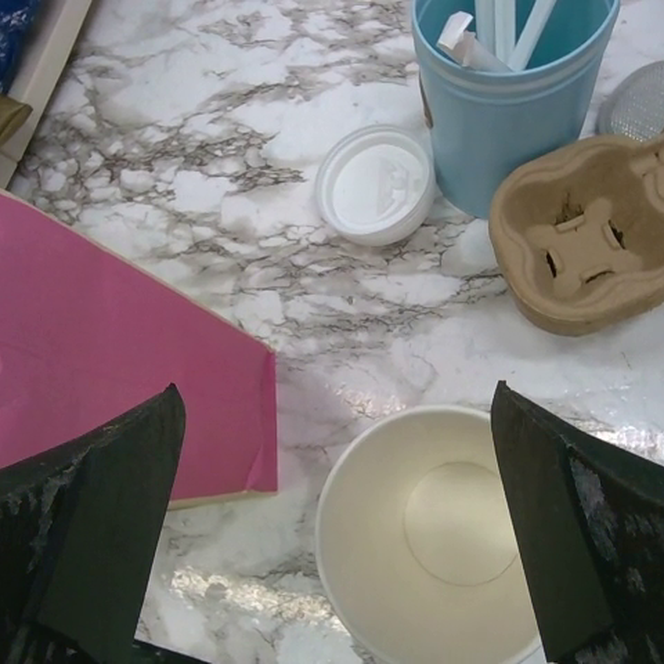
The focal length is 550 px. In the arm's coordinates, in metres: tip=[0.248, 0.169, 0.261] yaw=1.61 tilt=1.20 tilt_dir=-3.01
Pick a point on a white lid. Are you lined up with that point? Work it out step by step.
White lid: pixel (374, 192)
Spot straight below the gripper: (375, 433)
Error right in the image ≈ -0.029 m
Error up in the image ≈ 0.207 m
Image right, in the arm's axes = (cos(yaw), sin(yaw)) = (cos(1.61), sin(1.61)) = (-0.039, 0.999)
Image up, in the arm's axes = (-sin(yaw), cos(yaw)) = (-0.999, -0.039)
Move = error right × image right + error up × image up = -0.029 × (-0.039, 0.999) + 0.207 × (-0.999, -0.039) = (-0.206, -0.037) m
New position = tip + move = (0.248, 0.169) + (-0.206, -0.037) = (0.042, 0.132) m
Distance to move = √((-0.206)² + (-0.037)²) = 0.209 m
Lined up (within 0.02 m)? 0.209 ≥ 0.02, so no
